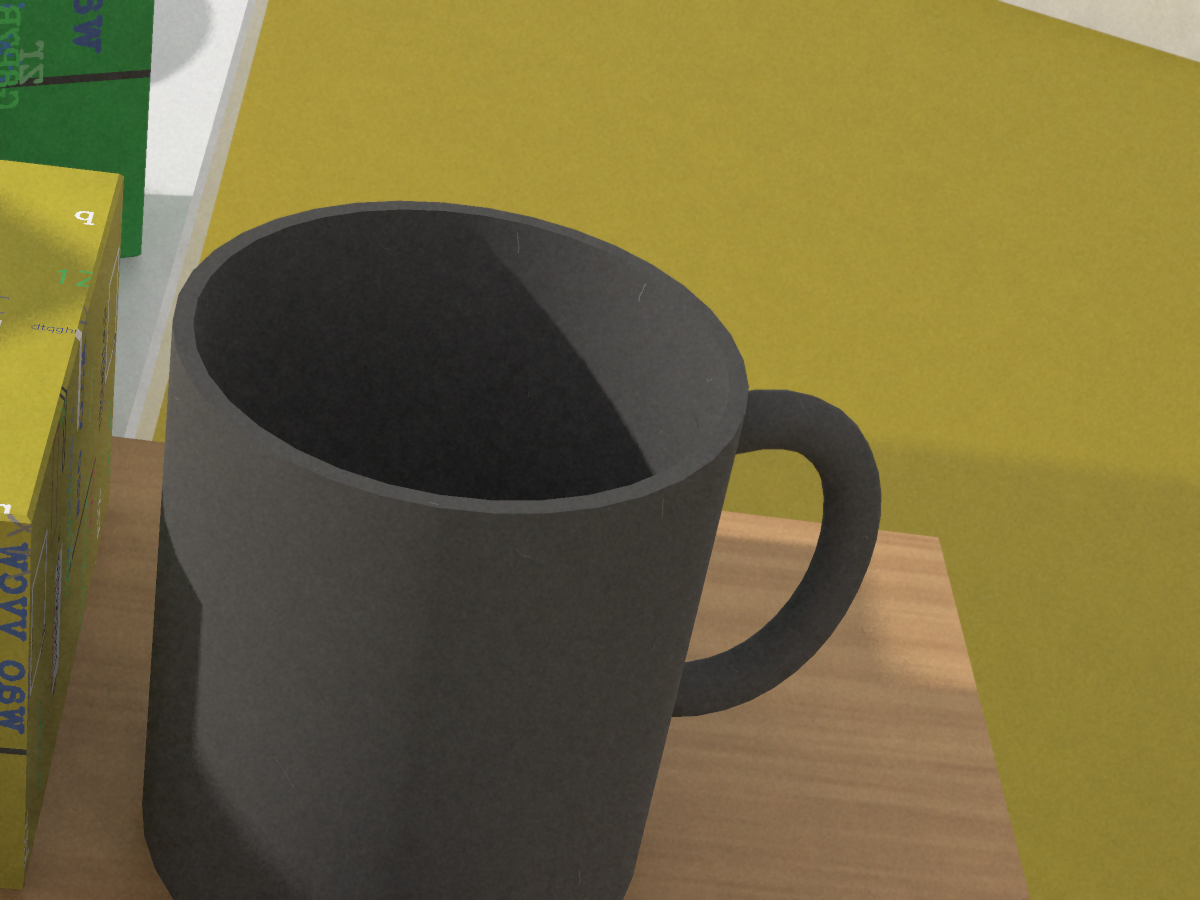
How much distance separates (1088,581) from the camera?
188.1 centimetres

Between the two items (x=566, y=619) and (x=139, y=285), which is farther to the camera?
(x=139, y=285)

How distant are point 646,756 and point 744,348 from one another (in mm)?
1779

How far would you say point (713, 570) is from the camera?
0.457 meters

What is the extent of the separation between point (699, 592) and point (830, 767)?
0.087m

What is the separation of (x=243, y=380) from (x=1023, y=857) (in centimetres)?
131.0

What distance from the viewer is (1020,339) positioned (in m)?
2.222

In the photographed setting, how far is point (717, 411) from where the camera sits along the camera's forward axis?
337 millimetres

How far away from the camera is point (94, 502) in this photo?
0.408 meters

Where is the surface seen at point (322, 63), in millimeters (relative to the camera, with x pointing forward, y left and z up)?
(2491, 322, 448)

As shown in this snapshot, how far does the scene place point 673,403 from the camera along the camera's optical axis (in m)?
0.356

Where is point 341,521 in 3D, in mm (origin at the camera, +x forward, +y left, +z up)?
(295, 36, -10)

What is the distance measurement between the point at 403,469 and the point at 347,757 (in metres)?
0.083

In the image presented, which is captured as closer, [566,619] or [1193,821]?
[566,619]

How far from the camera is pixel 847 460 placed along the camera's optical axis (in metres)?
0.359

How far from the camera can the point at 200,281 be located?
0.329m

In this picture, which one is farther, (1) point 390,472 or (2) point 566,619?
(1) point 390,472

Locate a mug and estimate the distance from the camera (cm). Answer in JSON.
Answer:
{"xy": [443, 622], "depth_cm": 30.2}
